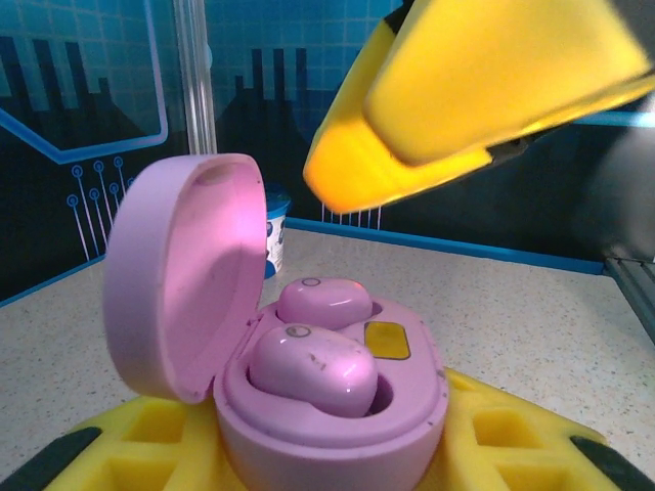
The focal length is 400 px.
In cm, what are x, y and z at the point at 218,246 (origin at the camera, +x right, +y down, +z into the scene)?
(-2.3, 0.0, 8.3)

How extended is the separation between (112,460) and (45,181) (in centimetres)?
60.2

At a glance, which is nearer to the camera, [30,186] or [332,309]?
[332,309]

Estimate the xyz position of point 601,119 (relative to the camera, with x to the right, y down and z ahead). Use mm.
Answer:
(386, -177, 555)

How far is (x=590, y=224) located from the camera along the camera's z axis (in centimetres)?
60.8

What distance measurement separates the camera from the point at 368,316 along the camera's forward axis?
8.6 centimetres

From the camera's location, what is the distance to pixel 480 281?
1.768ft

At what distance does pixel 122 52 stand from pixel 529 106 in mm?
705

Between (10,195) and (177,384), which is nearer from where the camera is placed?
(177,384)

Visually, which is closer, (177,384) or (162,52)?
(177,384)

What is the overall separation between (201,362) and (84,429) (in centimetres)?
1.9

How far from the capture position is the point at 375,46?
12.1 centimetres

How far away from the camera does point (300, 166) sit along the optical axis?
0.75 m

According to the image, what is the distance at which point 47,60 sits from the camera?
1.677 feet

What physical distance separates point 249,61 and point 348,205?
2.262 feet

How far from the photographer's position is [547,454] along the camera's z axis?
0.06 metres

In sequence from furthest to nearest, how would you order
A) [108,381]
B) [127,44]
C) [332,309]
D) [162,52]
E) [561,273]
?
[162,52] > [127,44] > [561,273] > [108,381] > [332,309]

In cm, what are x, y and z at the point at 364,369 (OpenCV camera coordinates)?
(0.6, 1.9, 6.0)

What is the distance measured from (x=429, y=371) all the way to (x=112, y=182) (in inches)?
26.71

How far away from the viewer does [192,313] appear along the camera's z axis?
7.1cm

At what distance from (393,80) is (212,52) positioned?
0.77 metres

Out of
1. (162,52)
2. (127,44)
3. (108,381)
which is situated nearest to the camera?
(108,381)

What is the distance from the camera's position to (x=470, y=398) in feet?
0.23
